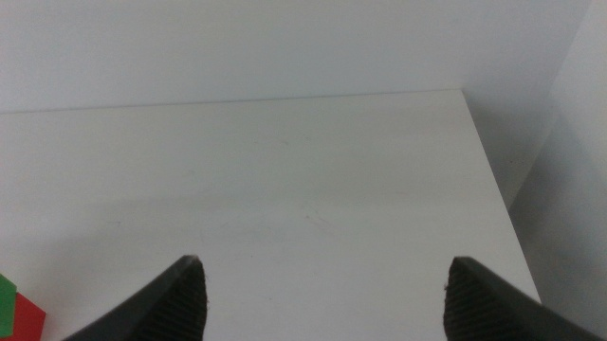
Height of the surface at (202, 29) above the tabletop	126 millimeters
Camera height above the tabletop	422 millimeters
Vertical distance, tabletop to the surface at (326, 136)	0 millimeters
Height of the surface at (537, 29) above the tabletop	96 millimeters
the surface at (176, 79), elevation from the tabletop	49 millimeters
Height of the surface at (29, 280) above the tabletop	0 millimeters
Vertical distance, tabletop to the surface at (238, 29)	123 millimeters
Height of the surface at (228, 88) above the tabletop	27 millimeters
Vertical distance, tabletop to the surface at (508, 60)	49 millimeters
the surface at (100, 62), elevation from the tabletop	84 millimeters
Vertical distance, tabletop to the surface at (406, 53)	72 millimeters
